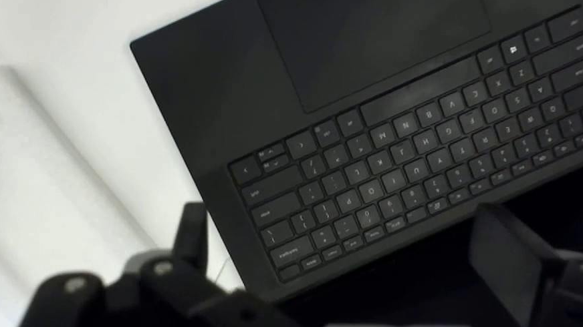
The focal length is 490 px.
sensor-to-keyboard at (424, 147) distance	39 centimetres.
depth reading for the spot at (456, 53)	37 centimetres.
lens-to-spot at (299, 132) distance	37 centimetres.
the spot at (235, 215) depth (from camera)	37 centimetres.
camera range to the spot at (487, 302)	35 centimetres.
the spot at (285, 233) depth value	38 centimetres.
